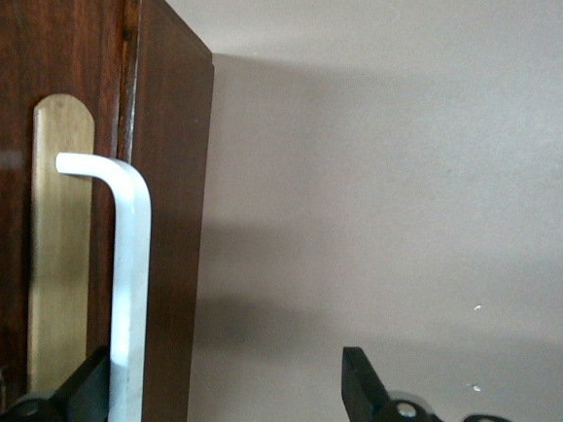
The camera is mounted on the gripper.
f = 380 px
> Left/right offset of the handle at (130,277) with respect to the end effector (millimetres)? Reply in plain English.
The horizontal offset in the image from the tool tip to the handle at (130,277) is 33 mm left.
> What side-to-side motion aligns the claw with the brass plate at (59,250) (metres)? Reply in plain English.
The left/right gap between the gripper fingers and the brass plate at (59,250) measures 0.063 m left.
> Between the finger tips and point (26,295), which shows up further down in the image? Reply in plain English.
In the image, the finger tips appear further down.
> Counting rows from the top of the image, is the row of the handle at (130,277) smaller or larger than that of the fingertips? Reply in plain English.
The row number is smaller for the handle at (130,277).
